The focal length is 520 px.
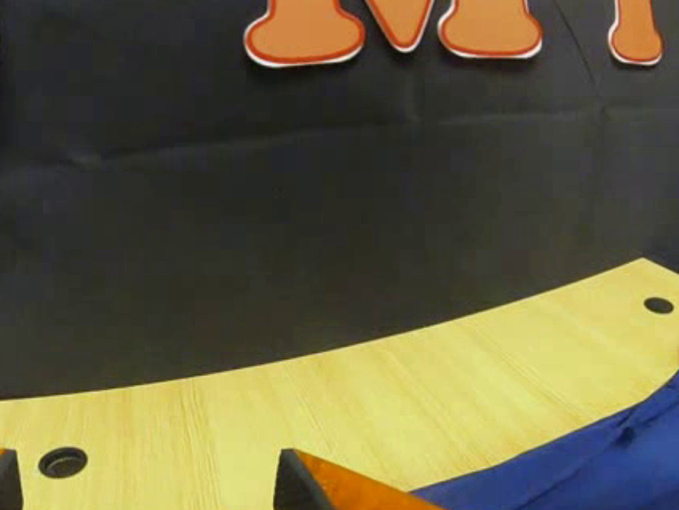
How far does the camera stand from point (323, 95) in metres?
0.512

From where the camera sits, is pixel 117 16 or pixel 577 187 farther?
pixel 577 187

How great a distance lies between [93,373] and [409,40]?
60.1 centimetres

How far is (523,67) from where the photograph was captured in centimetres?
58.8

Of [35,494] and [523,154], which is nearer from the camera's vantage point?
[35,494]

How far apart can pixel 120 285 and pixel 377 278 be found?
0.327 m

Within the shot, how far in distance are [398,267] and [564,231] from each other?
31.5 cm

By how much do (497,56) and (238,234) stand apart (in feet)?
1.303

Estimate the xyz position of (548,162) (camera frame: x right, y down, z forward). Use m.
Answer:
(0.312, -0.140, 0.684)

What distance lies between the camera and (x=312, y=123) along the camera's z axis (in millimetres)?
524

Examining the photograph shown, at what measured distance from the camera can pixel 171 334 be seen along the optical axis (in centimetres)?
60.5

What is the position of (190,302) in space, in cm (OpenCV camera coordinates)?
(-17.6, 6.6, 58.9)

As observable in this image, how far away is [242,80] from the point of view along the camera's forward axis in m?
0.471

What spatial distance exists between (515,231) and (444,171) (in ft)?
0.595

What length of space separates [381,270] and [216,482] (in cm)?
35.3

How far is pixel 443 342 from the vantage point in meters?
0.735

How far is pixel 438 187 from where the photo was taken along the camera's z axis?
63.2 centimetres

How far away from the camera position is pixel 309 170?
0.553 meters

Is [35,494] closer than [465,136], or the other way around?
[35,494]

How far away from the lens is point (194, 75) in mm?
450

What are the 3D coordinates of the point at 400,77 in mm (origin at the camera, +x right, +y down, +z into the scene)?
(79, -214, 534)
